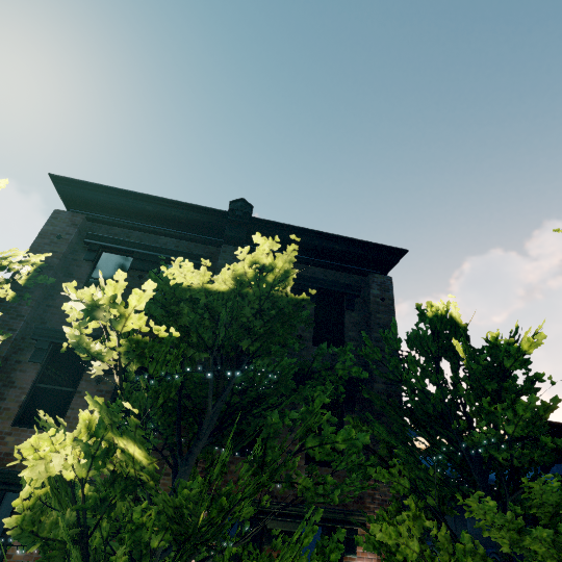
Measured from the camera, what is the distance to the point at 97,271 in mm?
9912

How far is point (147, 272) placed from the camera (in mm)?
10050

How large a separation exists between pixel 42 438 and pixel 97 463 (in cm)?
60

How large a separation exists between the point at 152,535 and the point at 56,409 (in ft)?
19.4

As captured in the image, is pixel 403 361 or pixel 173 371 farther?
pixel 403 361

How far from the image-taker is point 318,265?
1120cm

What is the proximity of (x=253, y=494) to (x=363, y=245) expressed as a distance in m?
9.08

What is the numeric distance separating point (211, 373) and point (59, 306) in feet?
20.0

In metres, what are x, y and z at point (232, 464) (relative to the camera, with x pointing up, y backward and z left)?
(-4.30, -8.16, 1.13)

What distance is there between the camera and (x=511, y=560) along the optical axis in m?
4.75

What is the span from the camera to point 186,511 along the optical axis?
11.5 ft

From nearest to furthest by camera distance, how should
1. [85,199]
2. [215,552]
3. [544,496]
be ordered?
[215,552]
[544,496]
[85,199]

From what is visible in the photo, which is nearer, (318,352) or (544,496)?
(544,496)

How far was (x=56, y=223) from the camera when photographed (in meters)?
10.00

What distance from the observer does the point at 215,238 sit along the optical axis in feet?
36.5

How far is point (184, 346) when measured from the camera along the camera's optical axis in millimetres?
5664

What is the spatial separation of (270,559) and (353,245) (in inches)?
355

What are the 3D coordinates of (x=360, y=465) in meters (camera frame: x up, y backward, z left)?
(-2.77, -5.18, -1.21)

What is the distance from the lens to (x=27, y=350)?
8.49 meters

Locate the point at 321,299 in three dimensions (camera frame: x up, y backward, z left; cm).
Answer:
(-57, -1085, -131)

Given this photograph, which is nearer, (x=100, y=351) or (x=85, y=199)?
(x=100, y=351)

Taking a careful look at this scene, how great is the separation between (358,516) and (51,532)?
6742 mm

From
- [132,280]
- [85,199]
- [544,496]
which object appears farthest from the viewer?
[85,199]
